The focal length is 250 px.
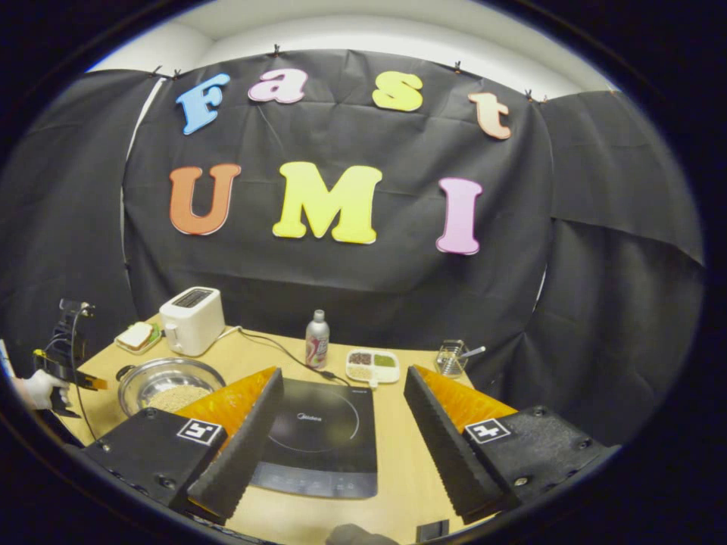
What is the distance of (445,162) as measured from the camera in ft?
2.64

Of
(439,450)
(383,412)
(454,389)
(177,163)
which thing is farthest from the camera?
(177,163)

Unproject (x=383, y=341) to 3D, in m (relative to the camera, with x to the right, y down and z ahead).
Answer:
(0.082, 0.305, 0.921)

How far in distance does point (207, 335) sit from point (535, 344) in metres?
1.25

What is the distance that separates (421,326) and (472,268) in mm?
320

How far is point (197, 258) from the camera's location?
0.81 m

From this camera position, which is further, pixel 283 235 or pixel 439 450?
pixel 283 235

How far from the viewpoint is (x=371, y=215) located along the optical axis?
833mm

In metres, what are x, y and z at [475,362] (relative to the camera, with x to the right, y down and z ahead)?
(0.510, 0.451, 0.945)

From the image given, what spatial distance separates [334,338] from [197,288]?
0.56 metres

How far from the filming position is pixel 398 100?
0.75 m

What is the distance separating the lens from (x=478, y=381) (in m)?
0.96

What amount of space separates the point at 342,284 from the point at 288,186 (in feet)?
1.47

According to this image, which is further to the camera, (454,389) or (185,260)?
(185,260)

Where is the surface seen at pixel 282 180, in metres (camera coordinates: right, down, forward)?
(-0.283, -0.376, 0.784)

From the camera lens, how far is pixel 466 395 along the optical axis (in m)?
0.10

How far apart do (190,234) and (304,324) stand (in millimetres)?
623

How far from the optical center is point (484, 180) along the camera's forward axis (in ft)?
2.66

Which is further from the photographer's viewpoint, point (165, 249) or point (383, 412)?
point (165, 249)

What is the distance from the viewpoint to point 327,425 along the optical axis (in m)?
0.39

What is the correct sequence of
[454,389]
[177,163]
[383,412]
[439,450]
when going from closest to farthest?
[439,450], [454,389], [383,412], [177,163]

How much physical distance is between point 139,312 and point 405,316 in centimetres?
129.6

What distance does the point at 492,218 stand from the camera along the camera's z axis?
0.84 m
